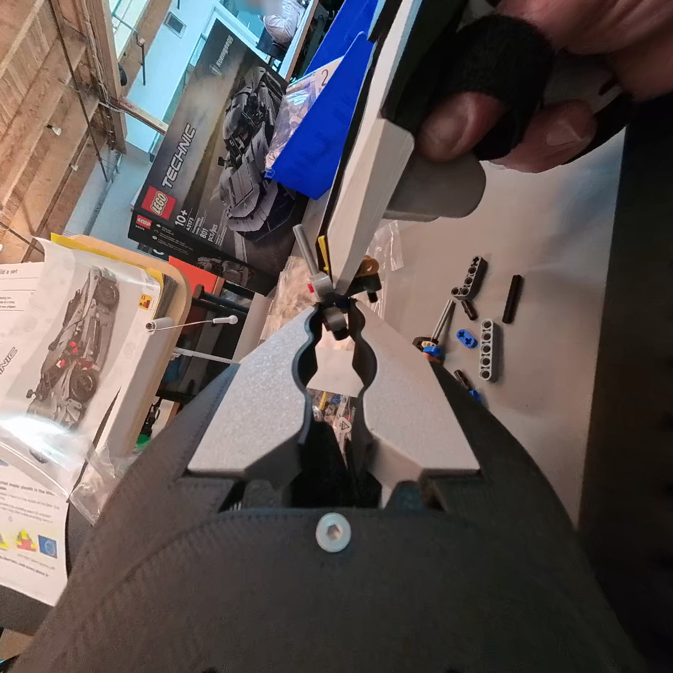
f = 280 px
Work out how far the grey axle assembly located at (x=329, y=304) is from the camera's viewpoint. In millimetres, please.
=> 132 mm.
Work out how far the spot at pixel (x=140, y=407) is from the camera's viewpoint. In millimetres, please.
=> 331 mm.
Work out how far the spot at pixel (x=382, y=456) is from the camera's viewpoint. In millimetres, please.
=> 68 mm.
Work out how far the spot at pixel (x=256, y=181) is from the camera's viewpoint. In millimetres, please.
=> 542 mm.
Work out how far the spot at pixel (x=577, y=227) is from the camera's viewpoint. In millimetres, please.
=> 160 mm.
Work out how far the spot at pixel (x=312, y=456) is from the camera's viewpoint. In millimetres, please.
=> 123 mm.
